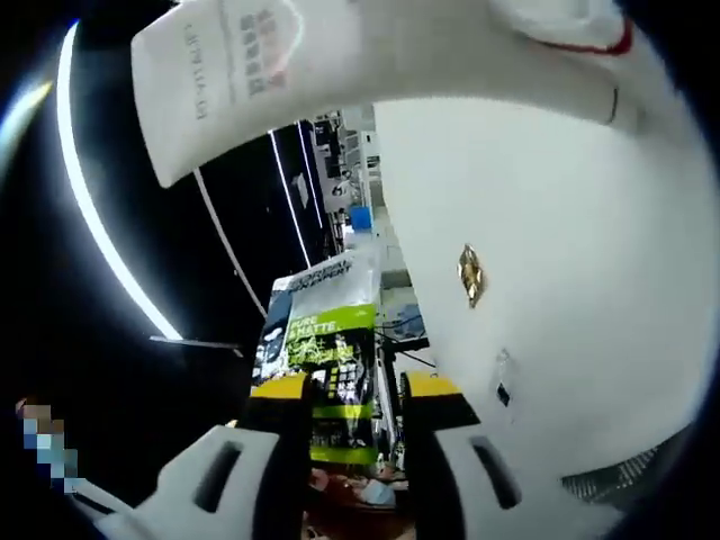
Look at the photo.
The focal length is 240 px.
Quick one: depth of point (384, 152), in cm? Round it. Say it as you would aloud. Eighty-three centimetres.
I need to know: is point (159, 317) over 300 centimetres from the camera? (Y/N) N.
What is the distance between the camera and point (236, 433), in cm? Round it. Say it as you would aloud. Six centimetres.
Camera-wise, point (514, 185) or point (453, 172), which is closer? Point (514, 185).
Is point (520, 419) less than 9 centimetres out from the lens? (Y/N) N.
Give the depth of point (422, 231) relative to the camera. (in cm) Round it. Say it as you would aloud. Forty-eight centimetres.
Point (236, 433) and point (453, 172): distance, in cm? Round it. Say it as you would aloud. Thirty-two centimetres.
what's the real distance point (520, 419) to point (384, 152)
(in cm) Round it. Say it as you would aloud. Ninety-one centimetres.
